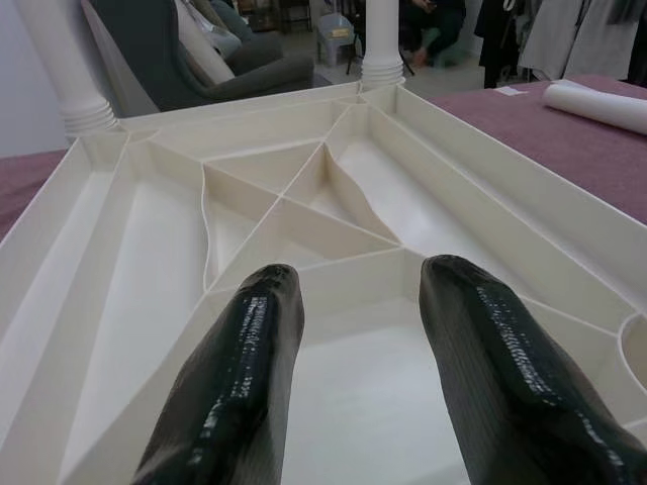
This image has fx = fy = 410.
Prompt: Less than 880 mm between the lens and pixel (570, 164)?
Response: yes

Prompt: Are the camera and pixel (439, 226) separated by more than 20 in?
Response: no

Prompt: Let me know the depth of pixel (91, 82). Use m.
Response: approximately 0.395 m

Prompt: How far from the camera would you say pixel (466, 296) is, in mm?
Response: approximately 73 mm

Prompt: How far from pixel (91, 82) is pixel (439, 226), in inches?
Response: approximately 14.1 in

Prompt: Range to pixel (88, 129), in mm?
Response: approximately 393 mm

